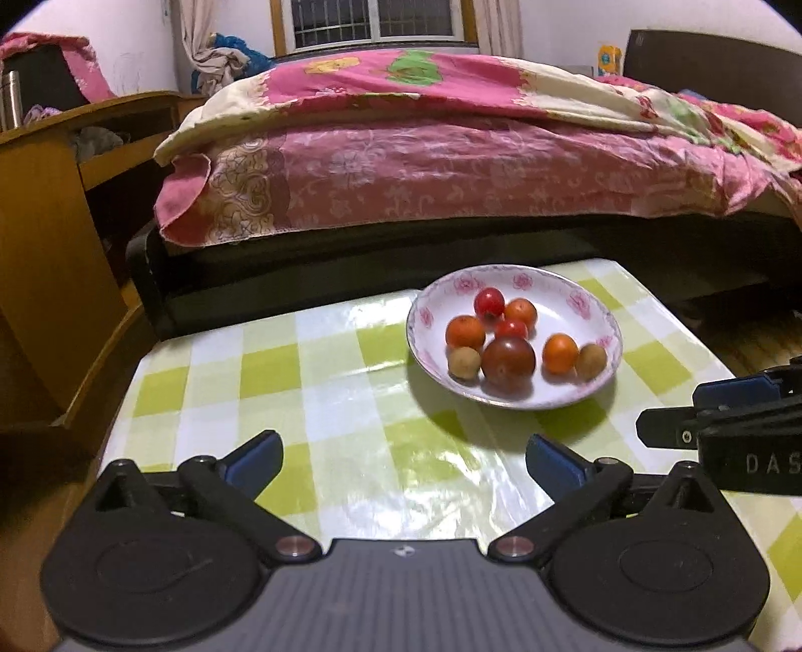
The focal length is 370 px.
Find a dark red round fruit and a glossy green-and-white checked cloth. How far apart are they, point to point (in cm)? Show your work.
Dark red round fruit: at (488, 304), depth ≈ 32.8 cm
Glossy green-and-white checked cloth: at (388, 456), depth ≈ 25.1 cm
Offset across the image ≈ 14.3 cm
Depth offset = 32.8 - 25.1 = 7.7 cm
Distance = √(offset across the image² + depth offset²) = √(14.3² + 7.7²) = 16.2 cm
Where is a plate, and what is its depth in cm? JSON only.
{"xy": [566, 306], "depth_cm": 33.5}
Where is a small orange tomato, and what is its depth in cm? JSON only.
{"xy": [561, 351], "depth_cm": 27.3}
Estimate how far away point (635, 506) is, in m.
0.079
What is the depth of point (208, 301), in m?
0.350
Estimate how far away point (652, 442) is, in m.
0.144
